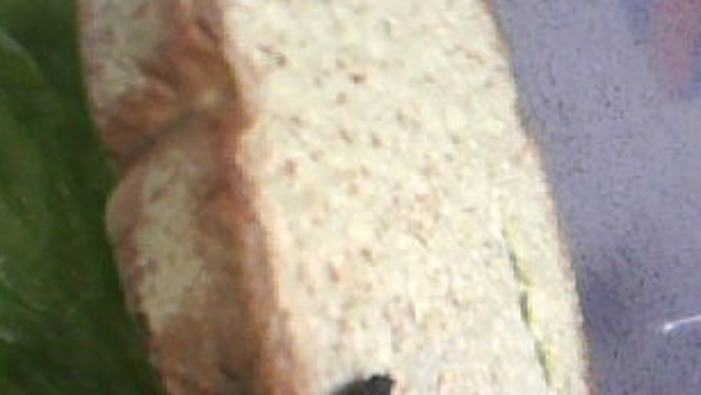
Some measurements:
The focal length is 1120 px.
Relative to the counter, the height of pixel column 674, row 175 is 0.0 in.
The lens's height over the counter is 6.2 in.
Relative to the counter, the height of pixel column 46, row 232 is 1.4 in.
